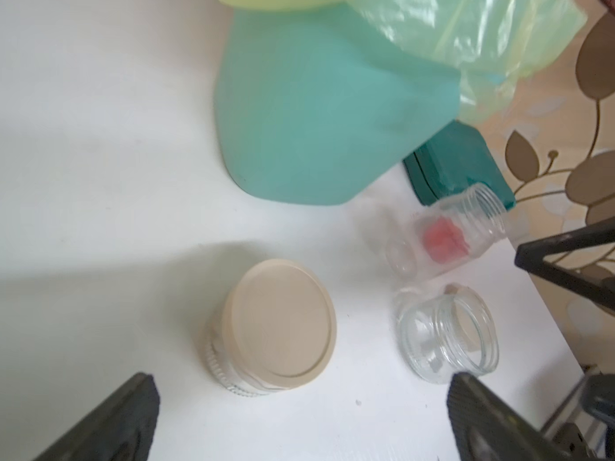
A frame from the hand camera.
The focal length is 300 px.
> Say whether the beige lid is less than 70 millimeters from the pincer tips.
no
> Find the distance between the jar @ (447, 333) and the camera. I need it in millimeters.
305 millimeters
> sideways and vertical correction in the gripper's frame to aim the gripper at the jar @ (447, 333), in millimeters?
right 148 millimeters and down 148 millimeters
